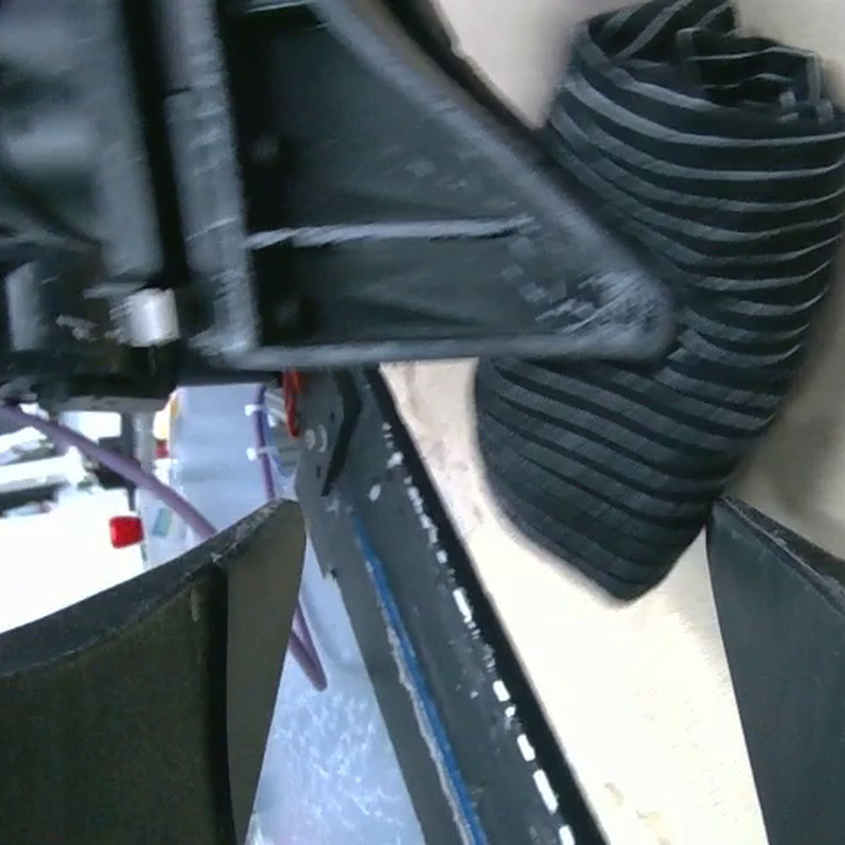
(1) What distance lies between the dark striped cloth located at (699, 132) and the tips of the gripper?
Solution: 76 millimeters.
